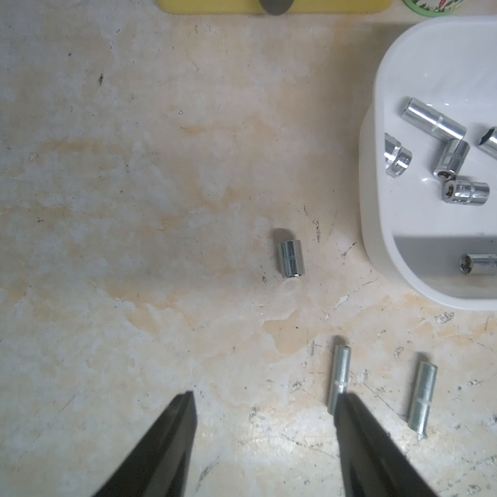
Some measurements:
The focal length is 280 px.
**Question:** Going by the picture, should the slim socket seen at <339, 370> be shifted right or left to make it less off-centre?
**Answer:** left

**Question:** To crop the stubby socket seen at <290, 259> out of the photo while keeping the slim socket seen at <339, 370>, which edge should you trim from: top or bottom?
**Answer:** top

